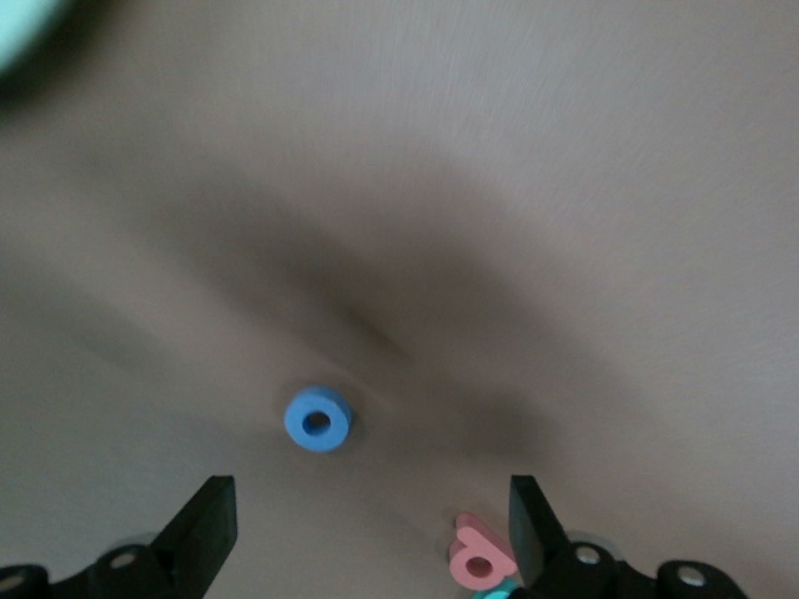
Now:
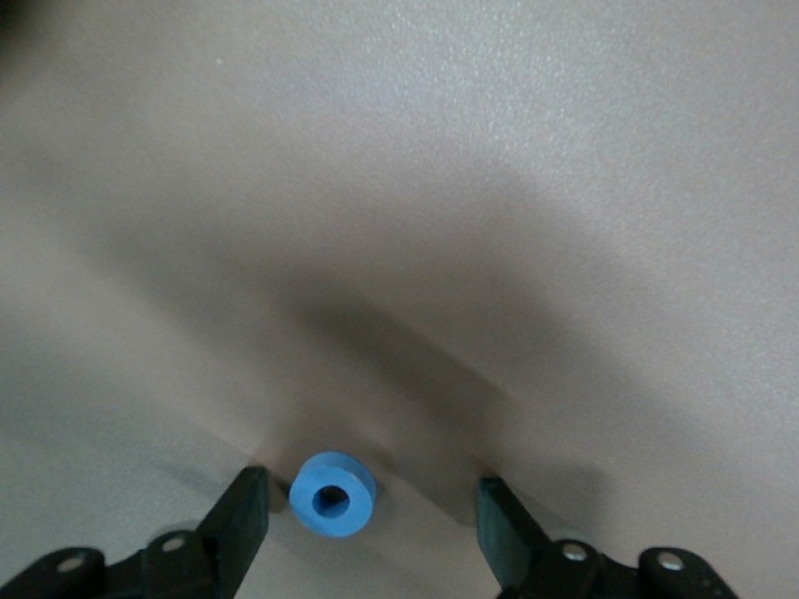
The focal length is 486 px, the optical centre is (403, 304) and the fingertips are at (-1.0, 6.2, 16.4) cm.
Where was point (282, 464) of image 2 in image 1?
[277, 394]
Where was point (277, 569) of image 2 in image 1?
[274, 477]
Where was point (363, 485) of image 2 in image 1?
[341, 411]
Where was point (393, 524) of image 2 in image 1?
[366, 441]
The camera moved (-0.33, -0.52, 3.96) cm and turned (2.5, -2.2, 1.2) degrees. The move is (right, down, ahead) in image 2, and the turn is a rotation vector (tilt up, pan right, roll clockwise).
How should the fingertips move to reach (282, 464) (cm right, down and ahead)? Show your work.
Same point in image 1: (277, 394)
Lens distortion: small
Corrected for the turn = (277, 394) rotated by (-2.5, 2.2, -1.2) degrees = (298, 418)
Parallax in y = 418 - 464 = -46 px
Pixels from centre = 418 - 304 = 114 px
Depth = (focal length × move down - pixels from centre × move ahead) / parallax = (486 × (-0.52) - 114 × 3.96) / (-46) = (-252.72 - 451.44) / (-46) = -704.16 / (-46) = 15.3 cm
Right of the camera = (x - centre x) × depth / focal length = (282 - 403) × 15.3 / 486 = -3.8 cm
Down from the camera = (y - centre y) × depth / focal length = (464 - 304) × 15.3 / 486 = 5.0 cm
Offset = (right, down, depth) - fingertips = (-3.8, 5.0, 15.3) - (-1.0, 6.2, 16.4) = (-2.8, -1.2, -1.1) cm
If I closed now, would that point be between the fingertips? maybe
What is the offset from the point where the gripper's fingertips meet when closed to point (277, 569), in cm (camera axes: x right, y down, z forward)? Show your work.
Same point in image 1: (274, 477)
Lens distortion: small
Corrected for the turn = (274, 477) rotated by (-2.5, 2.2, -1.2) degrees = (296, 502)
Parallax in y = 502 - 569 = -67 px
Pixels from centre = 502 - 304 = 198 px
Depth = (focal length × move down - pixels from centre × move ahead) / parallax = (486 × (-0.52) - 198 × 3.96) / (-67) = (-252.72 - 784.08) / (-67) = -1036.8 / (-67) = 15.5 cm
Right of the camera = (x - centre x) × depth / focal length = (277 - 403) × 15.5 / 486 = -4.0 cm
Down from the camera = (y - centre y) × depth / focal length = (569 - 304) × 15.5 / 486 = 8.5 cm
Offset = (right, down, depth) - fingertips = (-4.0, 8.5, 15.5) - (-1.0, 6.2, 16.4) = (-3.0, 2.3, -0.9) cm
If I closed now, would that point be between the fingertips? no
